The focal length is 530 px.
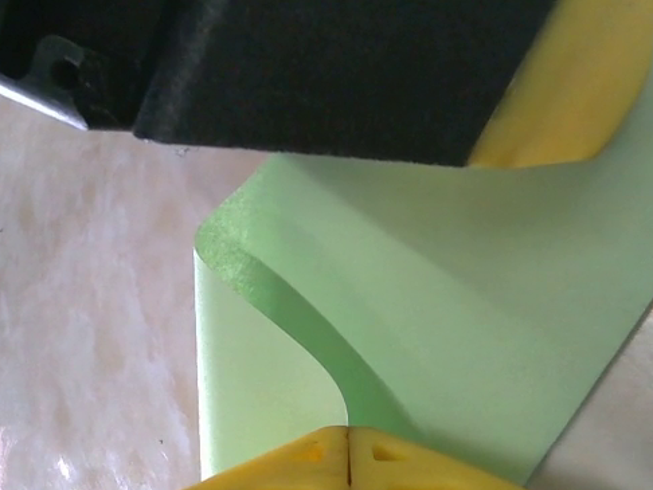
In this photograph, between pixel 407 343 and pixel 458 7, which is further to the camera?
pixel 407 343

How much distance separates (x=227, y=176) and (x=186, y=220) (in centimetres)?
2.2

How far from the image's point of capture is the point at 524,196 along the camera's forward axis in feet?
0.32

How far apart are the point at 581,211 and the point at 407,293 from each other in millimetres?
37

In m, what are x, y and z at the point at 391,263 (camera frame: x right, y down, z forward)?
(0.014, 0.004, 0.113)

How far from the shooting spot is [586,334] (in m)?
0.09

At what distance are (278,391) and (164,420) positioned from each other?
2.04 inches

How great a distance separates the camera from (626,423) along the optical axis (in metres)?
0.08

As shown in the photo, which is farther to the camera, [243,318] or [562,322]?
[243,318]

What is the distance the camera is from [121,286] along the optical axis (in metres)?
0.19

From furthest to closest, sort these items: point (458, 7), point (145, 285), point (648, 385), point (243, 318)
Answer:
1. point (145, 285)
2. point (243, 318)
3. point (648, 385)
4. point (458, 7)

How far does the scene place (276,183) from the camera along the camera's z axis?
142 mm

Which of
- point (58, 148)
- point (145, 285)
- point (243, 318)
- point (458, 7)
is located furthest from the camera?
point (58, 148)

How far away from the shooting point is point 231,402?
0.435 feet

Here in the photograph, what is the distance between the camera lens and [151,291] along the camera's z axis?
0.570 ft

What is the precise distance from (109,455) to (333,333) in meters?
0.10

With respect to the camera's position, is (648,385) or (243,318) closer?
(648,385)

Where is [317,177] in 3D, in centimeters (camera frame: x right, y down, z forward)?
(-0.2, -1.7, 13.3)

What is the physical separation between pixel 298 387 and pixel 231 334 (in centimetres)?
2.7

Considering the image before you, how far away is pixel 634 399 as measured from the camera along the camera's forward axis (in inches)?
3.09

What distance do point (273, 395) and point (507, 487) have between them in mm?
68

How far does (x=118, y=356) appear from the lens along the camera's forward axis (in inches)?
7.06

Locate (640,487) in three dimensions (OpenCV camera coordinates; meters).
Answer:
(0.047, 0.036, 0.076)
